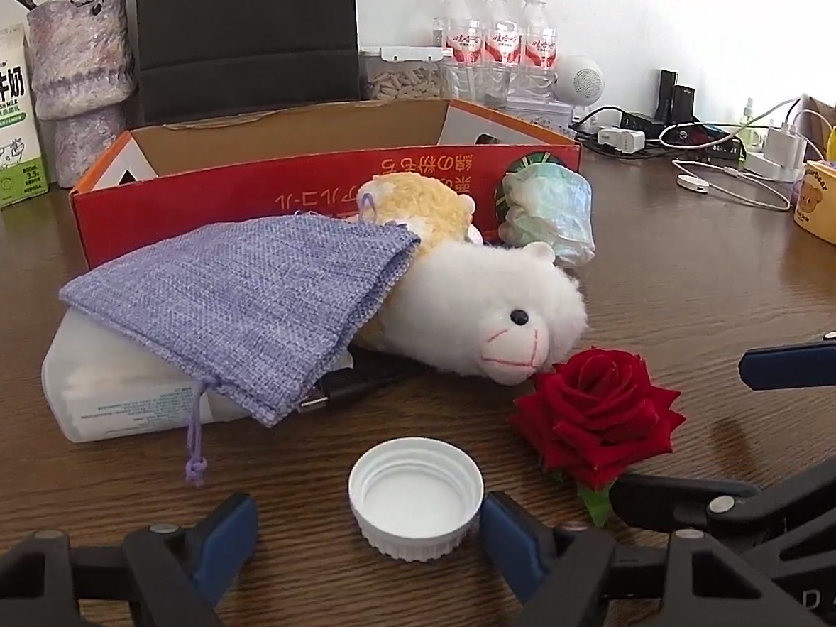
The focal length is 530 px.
[request] I want the one farther from the camera, the purple pouch or the red cardboard box at (303, 194).
[reply] The red cardboard box.
[request] Give me the range from the camera to the translucent plastic box at (118, 393). In cm, please.
[reply] 18 centimeters.
[request] How far off is the purple pouch at (246, 301) from the white plush sheep at (487, 315) in cm?
[reply] 9 centimeters.
[request] Distance of the white bottle cap from the lens in cm?
[reply] 16 centimeters.
